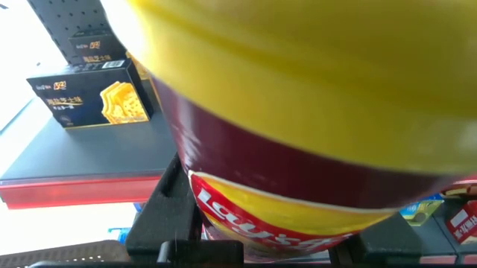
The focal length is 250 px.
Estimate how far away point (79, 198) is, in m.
0.36
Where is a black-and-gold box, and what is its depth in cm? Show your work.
Position in the image: (93, 93)
Opposite edges: (43, 101), (144, 89)
Apparent span = √((144 - 43)² + (101 - 89)²) = 102 px
True span ≈ 15.6 cm
Distance = focal length × true span / apparent span = 250 × 15.6 / 102 = 38.2 cm
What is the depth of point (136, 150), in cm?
38.0
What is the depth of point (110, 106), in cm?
39.4
